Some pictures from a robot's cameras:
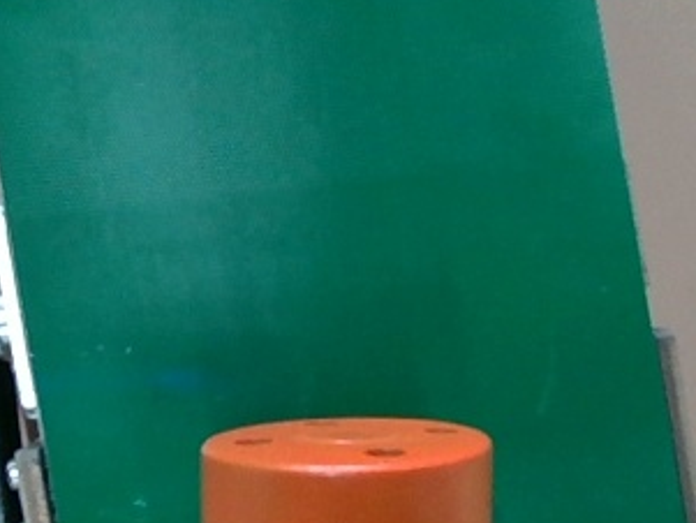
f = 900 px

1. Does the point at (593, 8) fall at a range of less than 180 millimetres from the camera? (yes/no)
No.
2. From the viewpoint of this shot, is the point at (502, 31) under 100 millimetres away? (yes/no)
No.
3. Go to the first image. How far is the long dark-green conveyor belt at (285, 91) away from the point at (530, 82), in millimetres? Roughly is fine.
I get 60 millimetres.
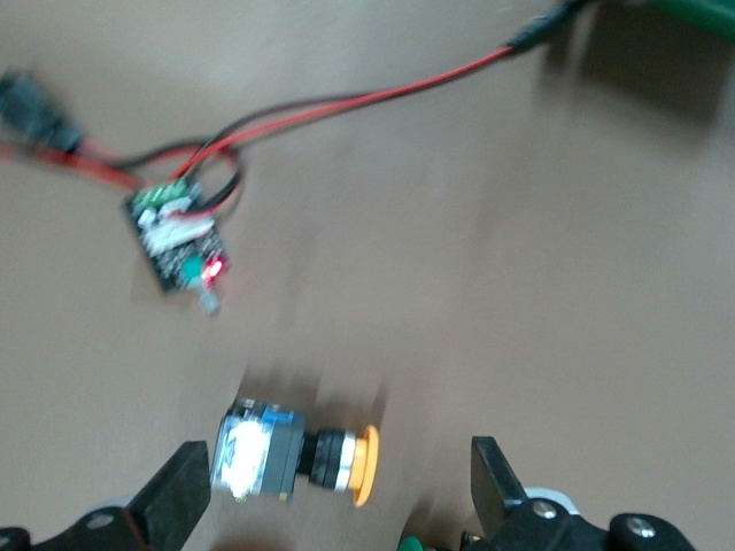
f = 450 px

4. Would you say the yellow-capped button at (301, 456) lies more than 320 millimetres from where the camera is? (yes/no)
No.
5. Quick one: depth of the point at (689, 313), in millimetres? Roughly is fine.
Looks like 271 millimetres.
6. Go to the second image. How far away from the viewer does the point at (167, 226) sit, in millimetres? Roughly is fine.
It's about 213 millimetres away.
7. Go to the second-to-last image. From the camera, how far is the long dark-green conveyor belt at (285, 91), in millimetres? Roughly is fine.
It's roughly 215 millimetres from the lens.
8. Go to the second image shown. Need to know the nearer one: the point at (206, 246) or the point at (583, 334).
The point at (206, 246), it seems.
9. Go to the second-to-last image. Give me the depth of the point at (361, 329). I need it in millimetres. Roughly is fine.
Its depth is about 213 millimetres.
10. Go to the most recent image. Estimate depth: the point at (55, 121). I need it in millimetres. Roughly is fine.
It's 205 millimetres away.
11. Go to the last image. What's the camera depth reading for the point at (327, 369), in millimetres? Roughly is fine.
Looks like 240 millimetres.
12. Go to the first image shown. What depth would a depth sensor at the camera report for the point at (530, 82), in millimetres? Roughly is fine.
The depth is 222 millimetres.
